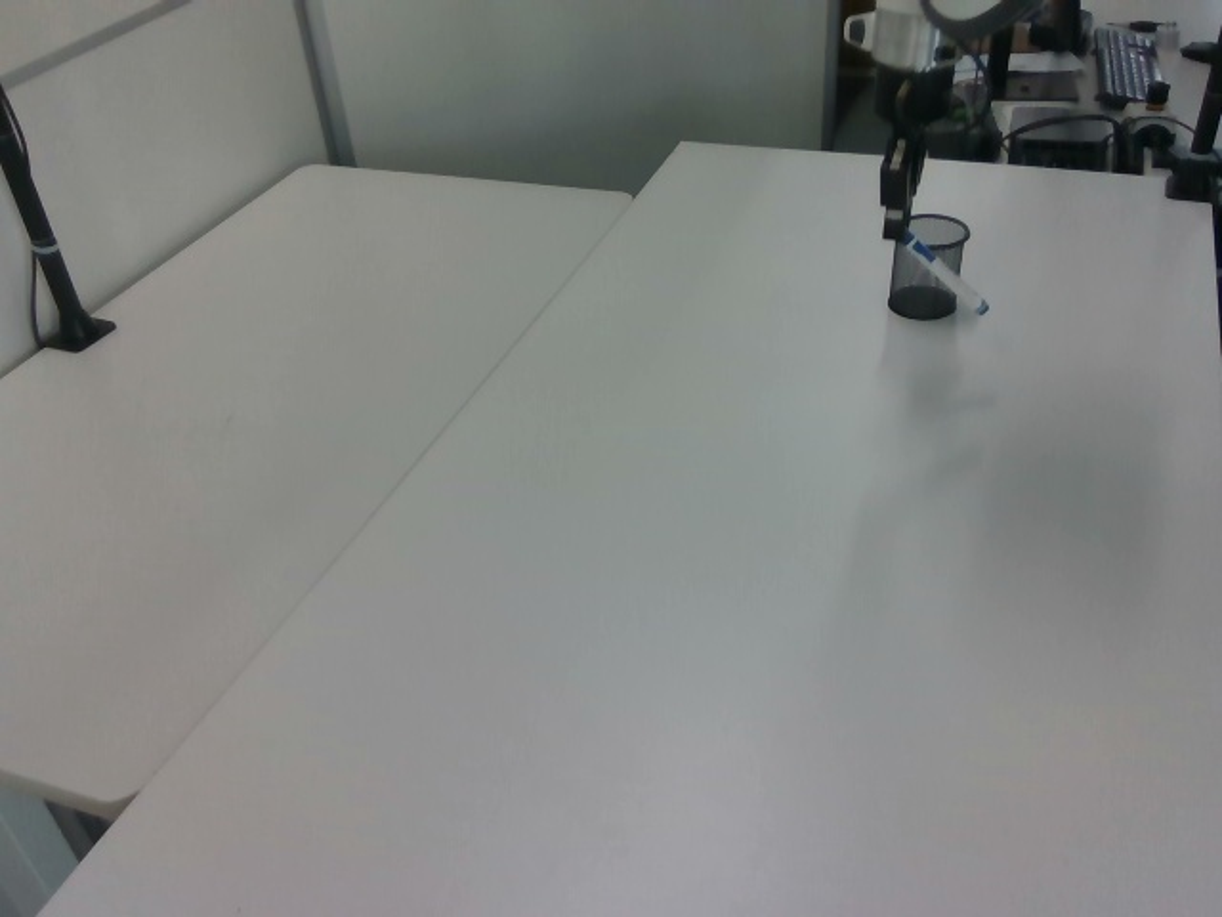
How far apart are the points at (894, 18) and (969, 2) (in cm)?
14.1
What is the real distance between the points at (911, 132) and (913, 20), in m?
0.108
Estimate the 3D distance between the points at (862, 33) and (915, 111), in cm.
9.9
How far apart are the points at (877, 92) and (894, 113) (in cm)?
3.0
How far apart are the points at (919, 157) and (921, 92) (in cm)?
7.0
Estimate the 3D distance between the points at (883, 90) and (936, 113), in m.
0.056
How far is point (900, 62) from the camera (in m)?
1.099
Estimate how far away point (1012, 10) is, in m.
0.946
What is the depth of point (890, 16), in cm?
108.5
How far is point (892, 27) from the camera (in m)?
1.088
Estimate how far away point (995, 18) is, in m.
0.955
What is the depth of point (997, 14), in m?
0.951
